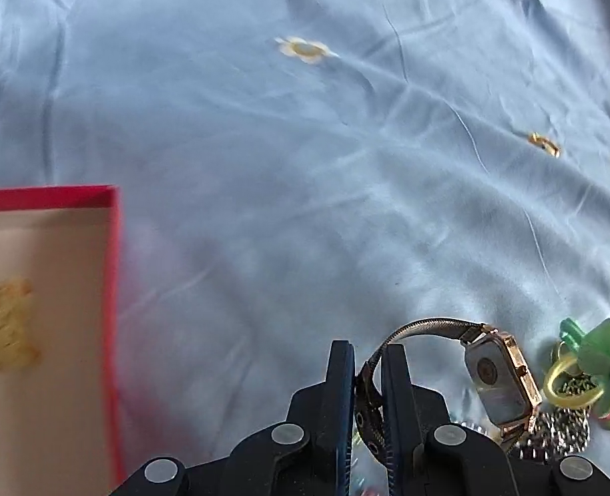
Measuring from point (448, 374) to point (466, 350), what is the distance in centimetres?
5.3

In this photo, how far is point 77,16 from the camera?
0.269 metres

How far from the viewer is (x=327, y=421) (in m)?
0.085

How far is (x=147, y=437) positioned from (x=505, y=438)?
13.6cm

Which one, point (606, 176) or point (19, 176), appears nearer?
point (19, 176)

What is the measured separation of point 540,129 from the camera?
31.7 cm

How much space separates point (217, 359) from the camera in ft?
0.568

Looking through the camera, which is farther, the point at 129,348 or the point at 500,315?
the point at 500,315

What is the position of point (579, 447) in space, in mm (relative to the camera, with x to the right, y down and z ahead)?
(140, 106, 161)

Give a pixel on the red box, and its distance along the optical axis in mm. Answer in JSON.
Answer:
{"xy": [73, 319], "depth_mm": 165}

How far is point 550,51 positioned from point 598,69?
0.092 metres

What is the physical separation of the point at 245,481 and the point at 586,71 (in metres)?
0.572

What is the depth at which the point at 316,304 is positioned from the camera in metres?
0.194

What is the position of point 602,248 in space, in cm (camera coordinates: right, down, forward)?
(20.8, 0.0, 23.5)

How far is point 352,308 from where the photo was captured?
195 mm

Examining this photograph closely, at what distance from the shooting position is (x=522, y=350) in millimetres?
194

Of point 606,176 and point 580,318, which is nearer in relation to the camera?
point 580,318

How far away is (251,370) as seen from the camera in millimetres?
172
